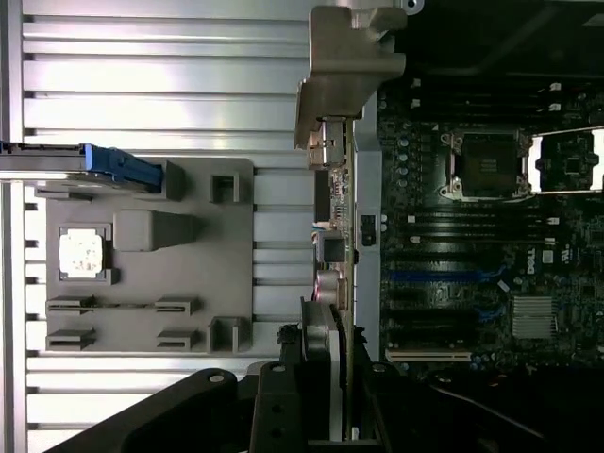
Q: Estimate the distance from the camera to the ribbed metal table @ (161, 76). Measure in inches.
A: 15.6 inches
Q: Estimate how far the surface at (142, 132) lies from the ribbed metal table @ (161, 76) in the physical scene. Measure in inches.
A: 2.5 inches
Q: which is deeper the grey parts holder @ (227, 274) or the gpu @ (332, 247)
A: the grey parts holder
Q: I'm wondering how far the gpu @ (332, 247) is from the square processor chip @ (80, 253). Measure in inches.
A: 13.3 inches
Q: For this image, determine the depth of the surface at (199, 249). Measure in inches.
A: 15.6 inches
